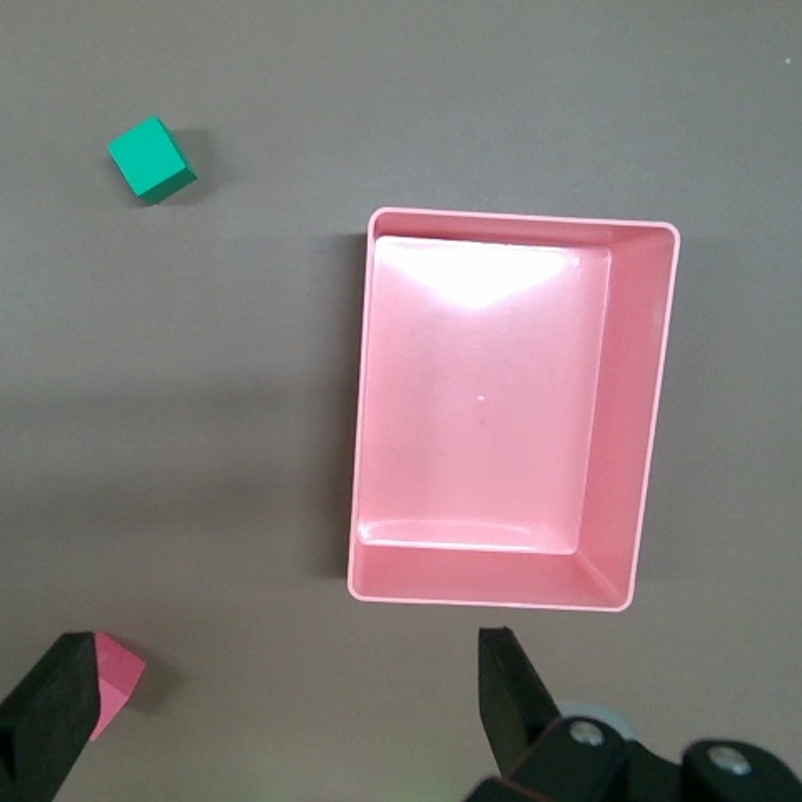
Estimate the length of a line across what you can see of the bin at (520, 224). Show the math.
Actual size ≈ 25.7 cm
Edges: (358, 403), (655, 420)
Size in pixels = √((655 − 358)² + (420 − 403)²) = 297 px
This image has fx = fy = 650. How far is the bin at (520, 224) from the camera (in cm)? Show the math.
Depth = focal length × actual size ÷ size in pixels = 650 × 25.7 ÷ 297 = 56.2 cm
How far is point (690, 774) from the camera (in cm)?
9.4
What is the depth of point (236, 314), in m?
0.605
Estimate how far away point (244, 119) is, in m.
0.575
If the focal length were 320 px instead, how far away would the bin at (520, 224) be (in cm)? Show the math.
Depth = focal length × actual size ÷ size in pixels = 320 × 25.7 ÷ 297 = 27.7 cm
